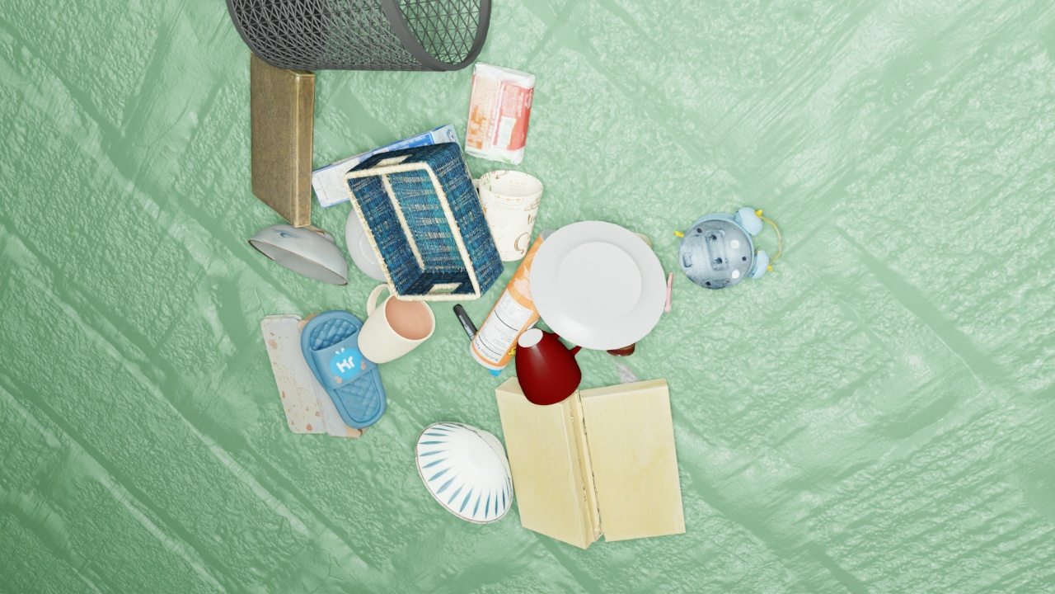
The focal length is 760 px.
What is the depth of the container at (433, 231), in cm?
95.0
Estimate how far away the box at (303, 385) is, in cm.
123.9
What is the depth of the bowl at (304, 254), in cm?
110.4
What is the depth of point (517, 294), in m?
1.006
